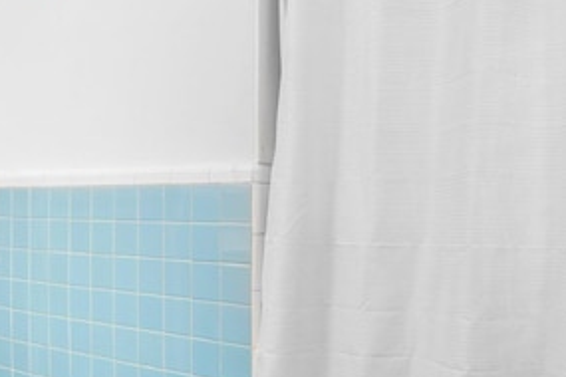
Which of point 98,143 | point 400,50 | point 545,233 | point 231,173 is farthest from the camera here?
point 98,143

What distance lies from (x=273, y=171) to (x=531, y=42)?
624 millimetres

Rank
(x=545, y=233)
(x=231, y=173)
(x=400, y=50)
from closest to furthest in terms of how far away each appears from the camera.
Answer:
(x=545, y=233) → (x=400, y=50) → (x=231, y=173)

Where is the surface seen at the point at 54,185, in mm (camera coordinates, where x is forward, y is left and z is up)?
(1860, 696, 6)

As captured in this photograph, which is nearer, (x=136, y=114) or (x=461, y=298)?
(x=461, y=298)

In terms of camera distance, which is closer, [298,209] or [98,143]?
[298,209]

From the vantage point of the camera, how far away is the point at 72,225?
5.94 feet

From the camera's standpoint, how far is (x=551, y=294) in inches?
41.1

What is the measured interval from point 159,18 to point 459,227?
1.01 meters

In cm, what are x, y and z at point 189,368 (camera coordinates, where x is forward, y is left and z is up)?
(153, 24, -48)

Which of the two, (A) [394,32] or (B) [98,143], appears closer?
(A) [394,32]

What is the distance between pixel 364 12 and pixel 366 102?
20 centimetres

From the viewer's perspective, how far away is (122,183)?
168 centimetres

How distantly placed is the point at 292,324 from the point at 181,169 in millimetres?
547

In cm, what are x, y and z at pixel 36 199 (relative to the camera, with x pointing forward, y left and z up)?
(192, 77, -4)

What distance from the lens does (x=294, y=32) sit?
131 centimetres

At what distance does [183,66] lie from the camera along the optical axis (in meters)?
1.57

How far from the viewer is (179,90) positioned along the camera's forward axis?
5.20 ft

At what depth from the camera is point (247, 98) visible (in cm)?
147

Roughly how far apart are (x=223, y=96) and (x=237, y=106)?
0.17ft

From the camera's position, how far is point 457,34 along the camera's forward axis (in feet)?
3.80

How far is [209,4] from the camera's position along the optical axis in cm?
153

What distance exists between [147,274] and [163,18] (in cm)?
71
